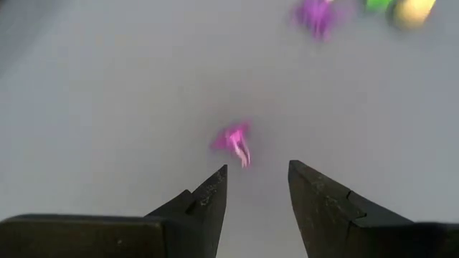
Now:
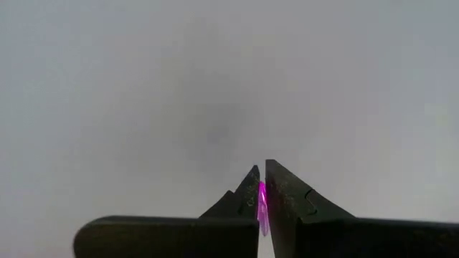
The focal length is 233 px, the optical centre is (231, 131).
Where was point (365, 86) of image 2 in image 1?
[410, 125]
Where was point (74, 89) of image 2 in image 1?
[146, 165]
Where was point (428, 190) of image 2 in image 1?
out of view
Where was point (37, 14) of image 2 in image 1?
[117, 109]
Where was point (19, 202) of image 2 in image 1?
out of view
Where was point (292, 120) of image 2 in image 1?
[344, 168]
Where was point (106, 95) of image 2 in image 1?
[172, 167]
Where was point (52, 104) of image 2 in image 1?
[128, 181]
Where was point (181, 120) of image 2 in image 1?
[239, 182]
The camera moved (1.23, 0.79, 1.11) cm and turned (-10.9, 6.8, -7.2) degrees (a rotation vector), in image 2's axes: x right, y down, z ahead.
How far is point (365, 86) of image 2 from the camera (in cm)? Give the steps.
Same point in image 1: (410, 125)
Lens distortion: small
With the camera's turn undone = (410, 125) rotated by (10.9, -6.8, 7.2) degrees = (374, 102)
Shift in y = 102 - 86 = 16 px
Pixels from centre = 102 - 131 = -29 px
Depth = (focal length * move down - pixels from centre * move ahead) / shift = (233 * 0.79 - (-29) * 1.11) / 16 = (184.07 - (-32.19)) / 16 = 216.26 / 16 = 13.5 cm
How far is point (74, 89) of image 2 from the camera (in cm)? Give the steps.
Same point in image 1: (146, 165)
Lens distortion: small
With the camera's turn undone = (146, 165) rotated by (10.9, -6.8, 7.2) degrees = (113, 108)
Shift in x = 113 - 74 = 39 px
Pixels from centre = 113 - 231 = -118 px
Depth = (focal length * move right - pixels from centre * move ahead) / shift = (233 * 1.23 - (-118) * 1.11) / 39 = (286.59 - (-130.98)) / 39 = 417.57 / 39 = 10.7 cm
